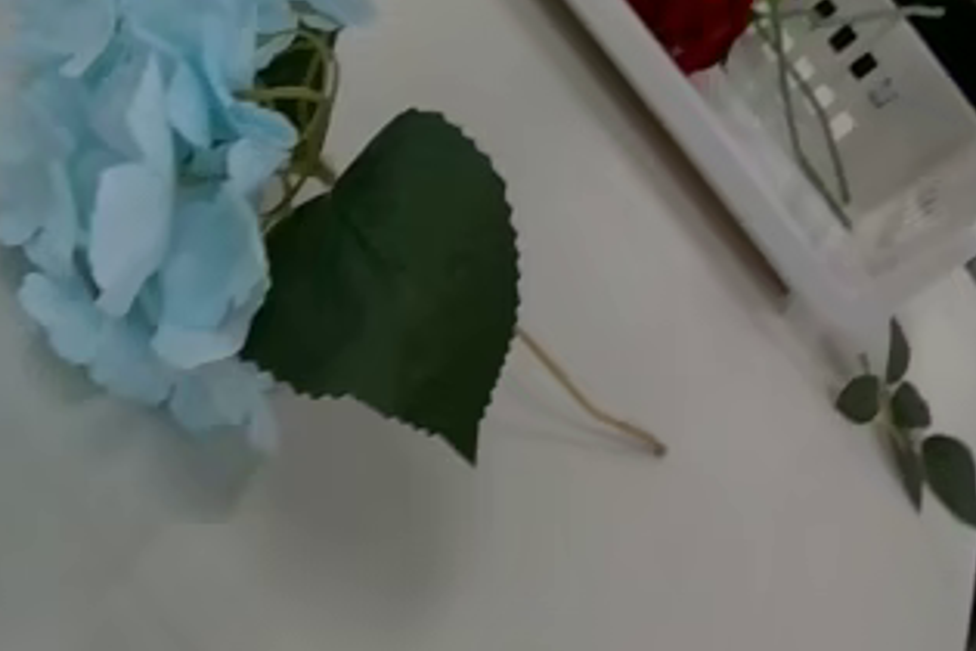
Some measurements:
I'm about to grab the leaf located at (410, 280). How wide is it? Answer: ~0.067 meters
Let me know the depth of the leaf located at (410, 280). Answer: ~0.302 meters
